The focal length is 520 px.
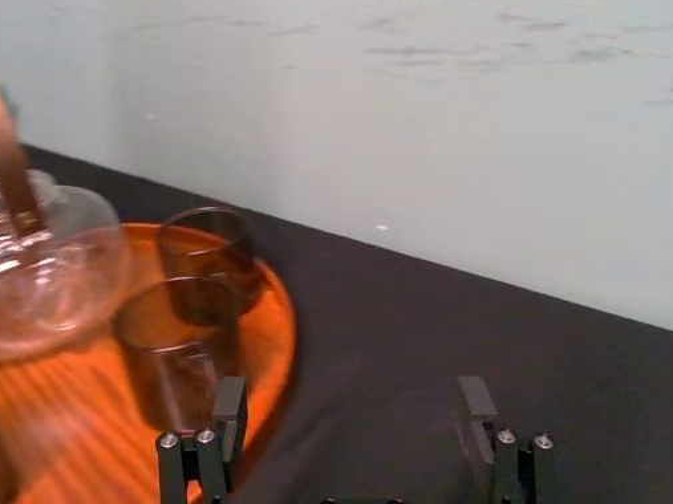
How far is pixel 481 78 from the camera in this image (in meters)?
0.353

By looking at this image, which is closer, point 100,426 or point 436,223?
point 100,426

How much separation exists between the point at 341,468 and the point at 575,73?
10.57 inches

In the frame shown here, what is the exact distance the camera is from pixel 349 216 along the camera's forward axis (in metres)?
0.471

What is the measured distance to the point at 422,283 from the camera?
39.8 centimetres

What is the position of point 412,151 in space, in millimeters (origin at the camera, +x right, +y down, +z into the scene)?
(59, -78, 407)

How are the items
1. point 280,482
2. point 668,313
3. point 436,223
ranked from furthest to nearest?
point 436,223
point 668,313
point 280,482

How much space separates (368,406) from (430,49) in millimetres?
244

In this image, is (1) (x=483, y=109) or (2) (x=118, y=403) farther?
(1) (x=483, y=109)

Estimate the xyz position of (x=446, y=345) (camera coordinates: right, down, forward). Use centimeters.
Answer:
(7.0, 6.0, 33.6)

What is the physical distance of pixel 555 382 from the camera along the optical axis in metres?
0.304

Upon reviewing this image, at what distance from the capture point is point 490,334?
0.344 meters

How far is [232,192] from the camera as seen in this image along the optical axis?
54.8 cm

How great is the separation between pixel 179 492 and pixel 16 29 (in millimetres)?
720

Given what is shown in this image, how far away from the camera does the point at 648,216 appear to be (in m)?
0.331

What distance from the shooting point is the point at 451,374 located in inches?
12.34

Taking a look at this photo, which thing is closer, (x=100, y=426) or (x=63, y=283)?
(x=100, y=426)

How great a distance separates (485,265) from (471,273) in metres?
0.015

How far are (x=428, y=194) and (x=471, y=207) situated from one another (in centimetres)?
3.7

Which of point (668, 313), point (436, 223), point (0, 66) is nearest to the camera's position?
point (668, 313)

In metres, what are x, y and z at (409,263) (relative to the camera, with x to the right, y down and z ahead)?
(0.059, 0.009, 0.424)

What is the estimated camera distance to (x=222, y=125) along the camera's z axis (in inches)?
20.24

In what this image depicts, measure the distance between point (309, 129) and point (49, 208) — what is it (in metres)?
0.216
